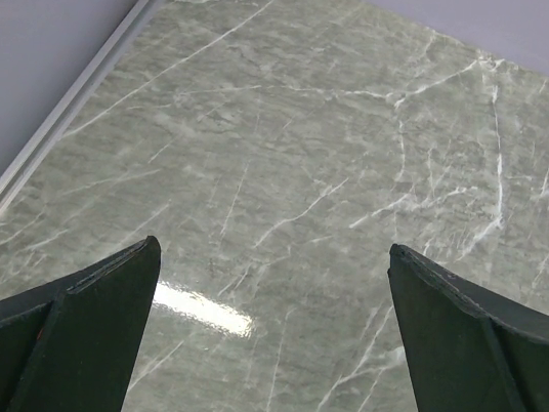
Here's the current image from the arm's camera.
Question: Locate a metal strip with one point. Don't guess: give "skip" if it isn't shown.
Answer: [77, 89]

